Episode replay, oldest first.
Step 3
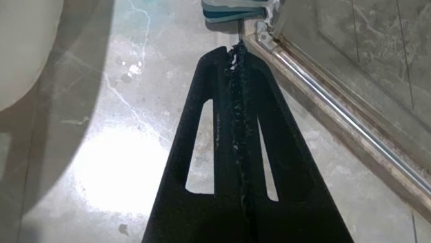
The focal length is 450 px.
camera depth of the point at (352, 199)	684mm
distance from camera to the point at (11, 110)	695mm
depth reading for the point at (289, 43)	667mm
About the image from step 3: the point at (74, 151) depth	683mm
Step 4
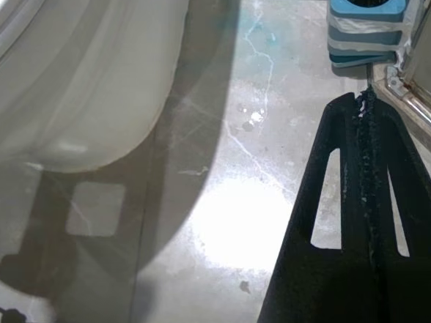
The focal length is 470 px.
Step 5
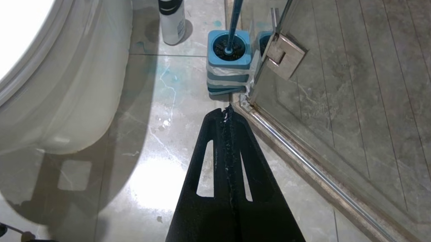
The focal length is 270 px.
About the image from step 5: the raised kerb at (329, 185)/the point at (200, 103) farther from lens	The point at (200, 103)
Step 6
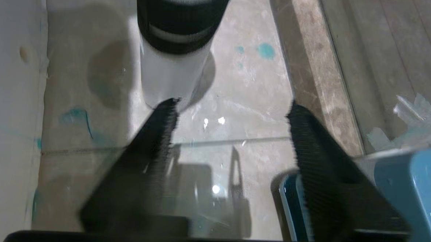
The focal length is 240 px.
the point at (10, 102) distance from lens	203mm
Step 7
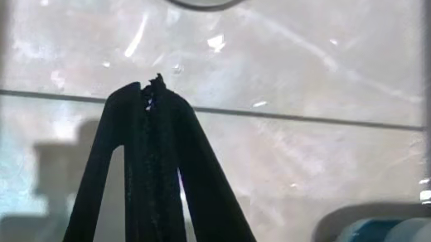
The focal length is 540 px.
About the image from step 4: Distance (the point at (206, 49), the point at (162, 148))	180mm
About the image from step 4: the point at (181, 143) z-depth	750mm
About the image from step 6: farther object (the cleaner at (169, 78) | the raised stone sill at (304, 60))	The raised stone sill
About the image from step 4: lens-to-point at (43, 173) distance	762mm
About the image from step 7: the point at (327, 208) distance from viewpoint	289mm
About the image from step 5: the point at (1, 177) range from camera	646mm
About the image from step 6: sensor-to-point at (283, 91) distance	342mm
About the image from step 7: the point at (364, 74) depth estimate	311mm
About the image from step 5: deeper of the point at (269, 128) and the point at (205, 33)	The point at (205, 33)
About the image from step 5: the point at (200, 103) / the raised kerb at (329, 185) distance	392mm
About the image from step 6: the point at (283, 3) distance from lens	360mm
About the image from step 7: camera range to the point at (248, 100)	283mm
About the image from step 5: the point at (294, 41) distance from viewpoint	448mm
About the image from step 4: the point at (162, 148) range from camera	753mm
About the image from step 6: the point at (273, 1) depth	382mm
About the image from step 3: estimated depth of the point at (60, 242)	647mm
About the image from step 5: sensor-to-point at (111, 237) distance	610mm
